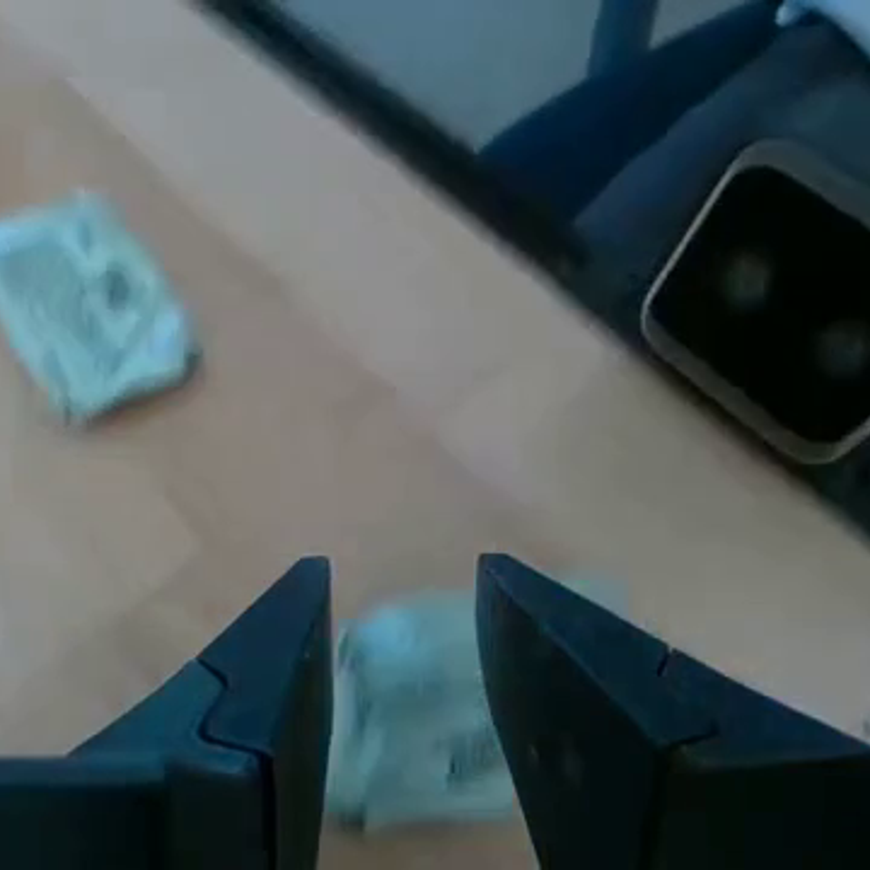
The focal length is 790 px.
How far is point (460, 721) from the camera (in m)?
0.118
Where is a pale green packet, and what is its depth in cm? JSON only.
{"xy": [68, 279], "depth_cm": 16.6}
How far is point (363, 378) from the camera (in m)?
0.153
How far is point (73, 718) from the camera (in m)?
0.120
